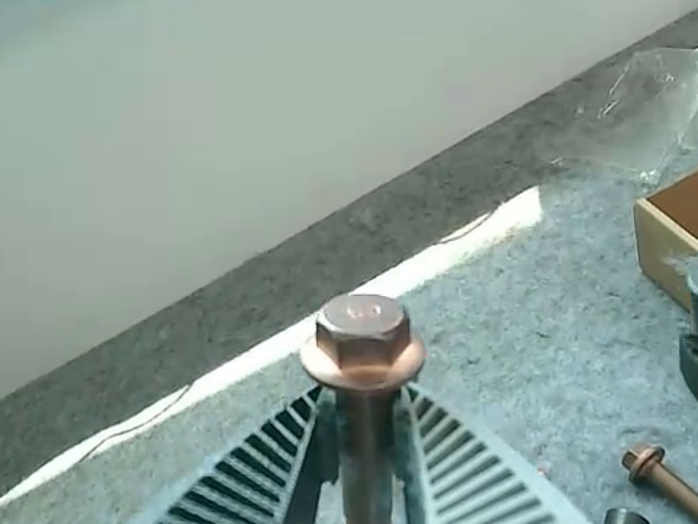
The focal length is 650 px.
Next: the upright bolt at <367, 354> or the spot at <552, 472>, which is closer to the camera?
the upright bolt at <367, 354>

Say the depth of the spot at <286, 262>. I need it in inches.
20.0 in

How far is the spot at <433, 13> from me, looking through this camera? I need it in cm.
48.5 cm

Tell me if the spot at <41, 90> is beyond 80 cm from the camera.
no

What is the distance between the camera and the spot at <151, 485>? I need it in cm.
39.1 cm

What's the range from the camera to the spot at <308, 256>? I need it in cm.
50.4 cm

